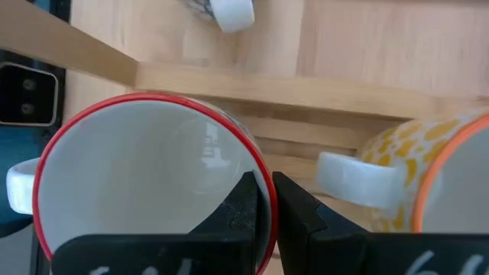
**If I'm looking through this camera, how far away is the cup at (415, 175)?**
9 centimeters

